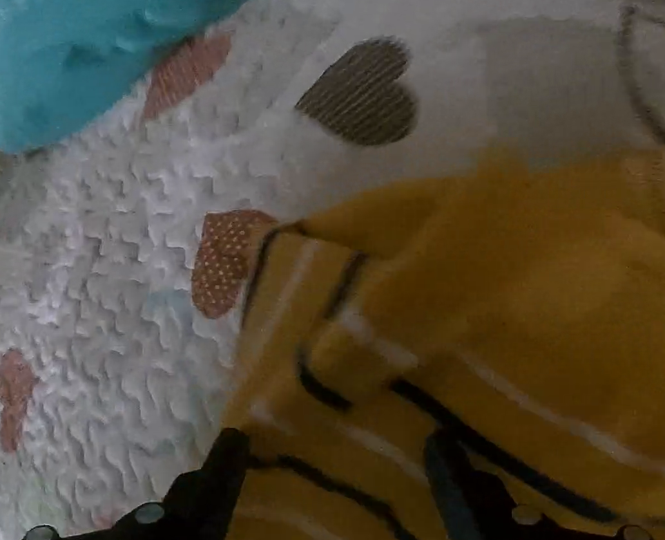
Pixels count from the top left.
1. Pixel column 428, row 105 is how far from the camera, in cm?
19.5 centimetres
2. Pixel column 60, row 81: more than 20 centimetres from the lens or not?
yes
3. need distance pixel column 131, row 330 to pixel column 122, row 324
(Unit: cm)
1.2 centimetres
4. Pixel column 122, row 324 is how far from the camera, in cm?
23.1 centimetres
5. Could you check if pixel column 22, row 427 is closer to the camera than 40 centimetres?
yes
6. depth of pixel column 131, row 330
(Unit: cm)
22.6 centimetres
